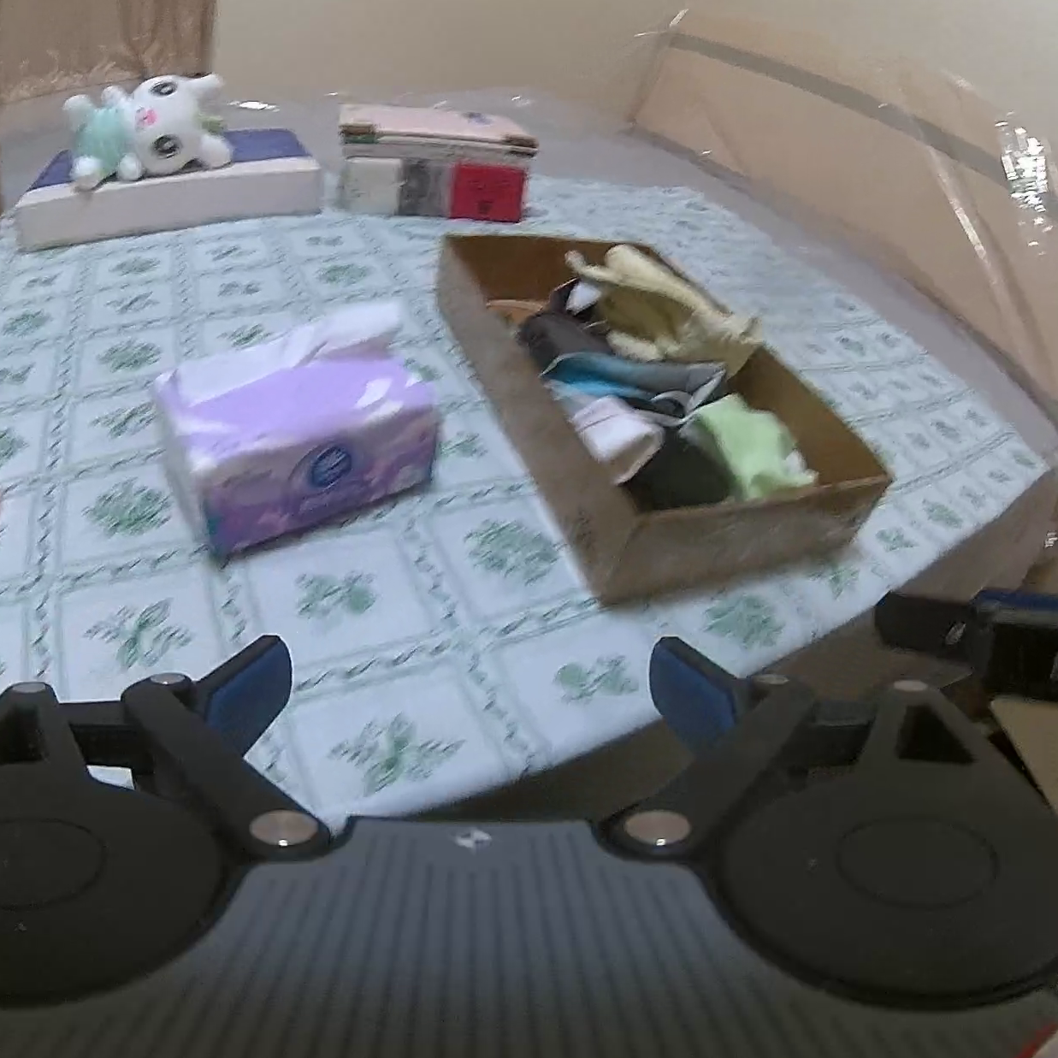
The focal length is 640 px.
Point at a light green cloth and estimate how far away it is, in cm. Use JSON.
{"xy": [747, 446], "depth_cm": 36.9}
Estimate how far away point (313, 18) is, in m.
1.157
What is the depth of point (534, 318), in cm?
40.0
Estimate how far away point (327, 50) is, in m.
1.225
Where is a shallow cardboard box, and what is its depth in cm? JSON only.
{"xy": [738, 540], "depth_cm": 32.2}
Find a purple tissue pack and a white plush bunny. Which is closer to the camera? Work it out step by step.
Purple tissue pack: at (302, 446), depth ≈ 29.1 cm
White plush bunny: at (148, 126), depth ≈ 53.4 cm
Depths: 29.1 < 53.4
Closer: purple tissue pack
